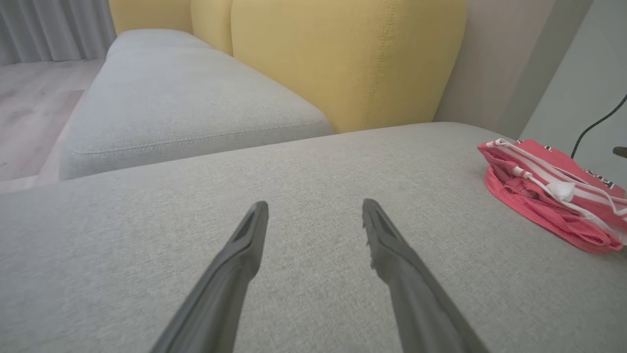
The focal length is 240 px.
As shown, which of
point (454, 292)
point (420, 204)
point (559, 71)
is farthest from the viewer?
point (559, 71)

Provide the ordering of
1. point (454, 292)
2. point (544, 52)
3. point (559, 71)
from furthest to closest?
1. point (559, 71)
2. point (544, 52)
3. point (454, 292)

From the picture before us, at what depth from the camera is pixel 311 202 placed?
23.7cm

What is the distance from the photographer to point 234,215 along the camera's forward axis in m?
0.21

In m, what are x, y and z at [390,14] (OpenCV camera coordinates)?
(0.158, -0.355, 0.483)

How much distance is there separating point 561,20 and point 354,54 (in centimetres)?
48.4

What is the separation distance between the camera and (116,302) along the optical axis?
0.473 feet

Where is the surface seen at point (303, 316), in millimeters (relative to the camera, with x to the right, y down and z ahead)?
(-6, 81, 148)

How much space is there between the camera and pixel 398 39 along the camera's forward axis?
502 mm

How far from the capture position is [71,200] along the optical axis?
0.23 metres

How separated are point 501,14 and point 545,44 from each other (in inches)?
4.87

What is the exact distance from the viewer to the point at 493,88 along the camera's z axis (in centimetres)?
60.1

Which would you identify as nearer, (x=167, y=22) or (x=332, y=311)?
(x=332, y=311)

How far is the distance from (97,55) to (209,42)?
2.00 metres

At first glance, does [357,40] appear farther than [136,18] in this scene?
No

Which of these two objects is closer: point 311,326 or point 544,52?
point 311,326

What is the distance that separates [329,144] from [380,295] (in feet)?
0.83

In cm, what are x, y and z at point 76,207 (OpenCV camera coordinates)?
(-22.3, 1.9, 21.6)

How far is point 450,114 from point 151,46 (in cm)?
136.0

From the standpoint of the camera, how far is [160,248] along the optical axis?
0.18 metres

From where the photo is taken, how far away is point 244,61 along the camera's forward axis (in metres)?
1.18

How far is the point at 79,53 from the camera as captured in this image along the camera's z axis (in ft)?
8.04

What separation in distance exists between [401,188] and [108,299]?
0.892 feet
